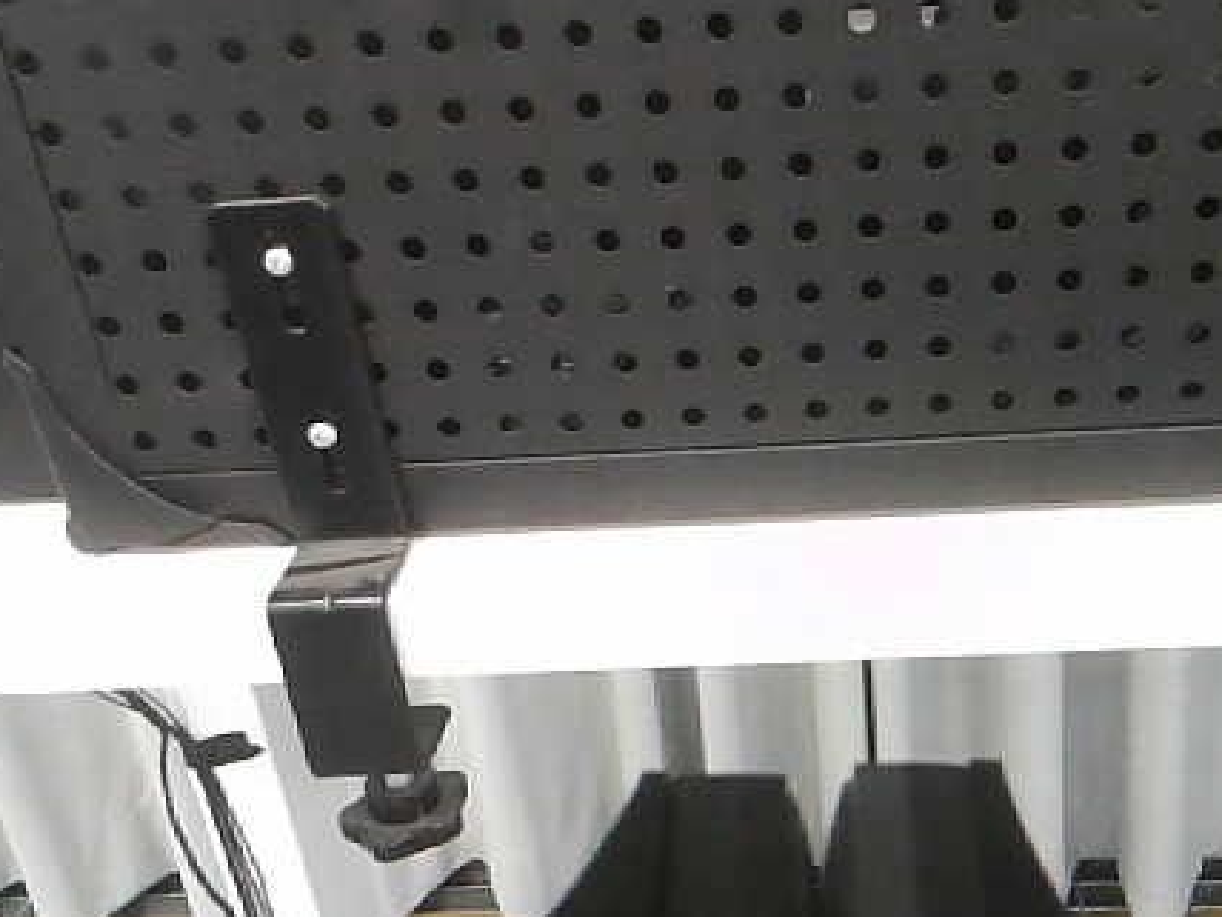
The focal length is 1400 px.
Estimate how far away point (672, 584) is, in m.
0.370
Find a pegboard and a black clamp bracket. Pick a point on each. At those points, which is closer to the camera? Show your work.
Pegboard: pixel (723, 167), depth ≈ 33.4 cm
Black clamp bracket: pixel (364, 727), depth ≈ 37.4 cm
Depths: 33.4 < 37.4
Answer: pegboard
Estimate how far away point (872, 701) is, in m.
1.220
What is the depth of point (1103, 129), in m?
0.325
